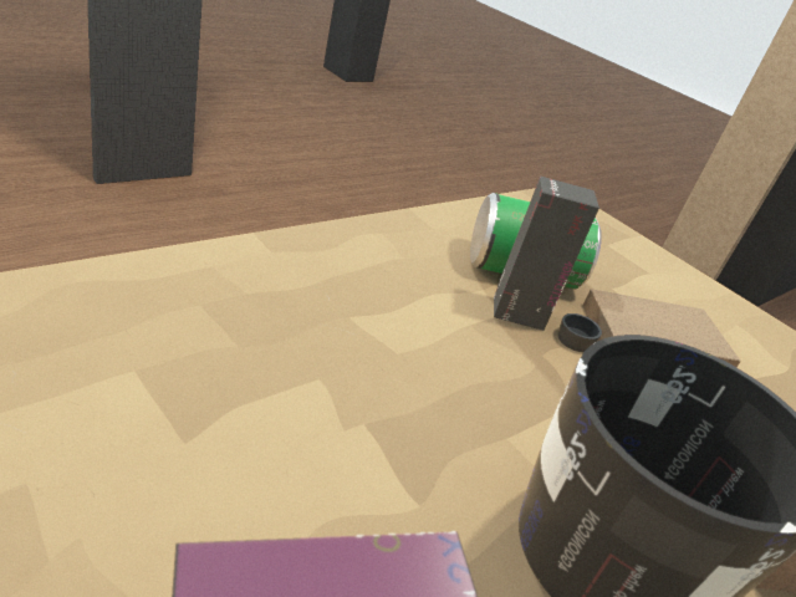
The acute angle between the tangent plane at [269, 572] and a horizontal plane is 0 degrees.
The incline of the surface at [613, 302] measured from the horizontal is 0 degrees.
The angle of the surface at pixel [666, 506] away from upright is 1 degree.
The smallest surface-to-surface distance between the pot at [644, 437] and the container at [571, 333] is 13.8 cm.
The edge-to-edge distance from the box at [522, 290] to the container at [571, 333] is 1.1 cm.
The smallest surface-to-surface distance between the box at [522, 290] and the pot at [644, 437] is 15.5 cm.
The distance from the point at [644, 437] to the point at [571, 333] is 15.0 cm.
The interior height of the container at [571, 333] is 1.3 cm.
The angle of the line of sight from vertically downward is 57 degrees.
